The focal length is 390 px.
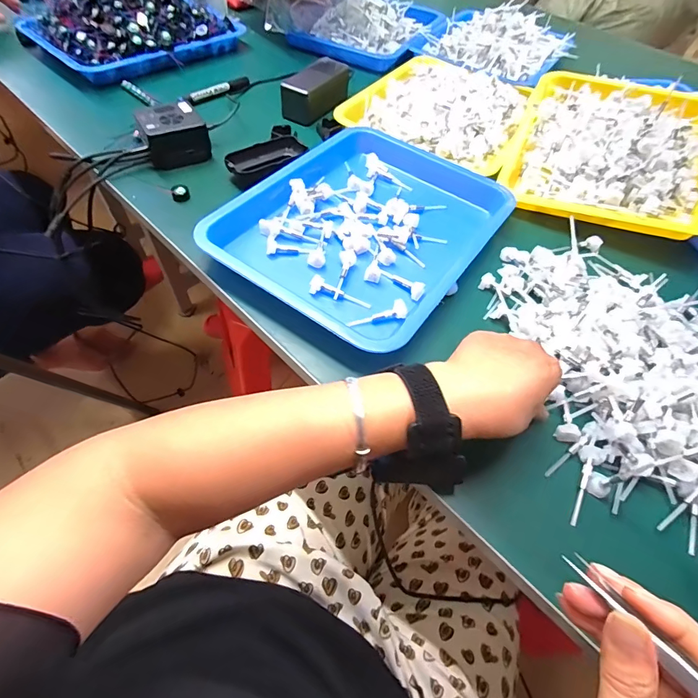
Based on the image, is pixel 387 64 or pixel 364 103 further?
pixel 387 64

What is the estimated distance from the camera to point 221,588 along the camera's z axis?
0.426m

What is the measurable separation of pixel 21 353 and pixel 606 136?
3.466 ft

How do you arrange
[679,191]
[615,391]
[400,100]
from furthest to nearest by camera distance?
1. [400,100]
2. [679,191]
3. [615,391]

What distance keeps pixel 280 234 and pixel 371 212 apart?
12.1cm

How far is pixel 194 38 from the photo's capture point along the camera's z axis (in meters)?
0.716

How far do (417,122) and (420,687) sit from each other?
708mm

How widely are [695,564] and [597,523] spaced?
0.245ft

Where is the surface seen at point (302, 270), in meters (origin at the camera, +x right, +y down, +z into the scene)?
(-0.052, -0.088, 0.440)

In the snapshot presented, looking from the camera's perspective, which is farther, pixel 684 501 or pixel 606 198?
pixel 606 198

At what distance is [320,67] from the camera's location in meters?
0.650

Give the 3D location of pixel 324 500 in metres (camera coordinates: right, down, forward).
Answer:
(-0.032, 0.200, 0.519)

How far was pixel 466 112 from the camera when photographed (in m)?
0.598

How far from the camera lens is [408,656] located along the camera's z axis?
419 millimetres

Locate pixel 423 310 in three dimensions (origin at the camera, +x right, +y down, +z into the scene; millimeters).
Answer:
(73, -38, 384)

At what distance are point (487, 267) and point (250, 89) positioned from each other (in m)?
0.532

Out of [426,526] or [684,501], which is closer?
[684,501]

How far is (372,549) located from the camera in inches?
21.00

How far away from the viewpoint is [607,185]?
0.509m

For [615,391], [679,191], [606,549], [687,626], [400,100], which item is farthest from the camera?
[400,100]

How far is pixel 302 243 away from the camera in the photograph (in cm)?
46.0

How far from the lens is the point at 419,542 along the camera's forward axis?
0.549 metres

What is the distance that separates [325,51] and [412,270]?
61.0 centimetres
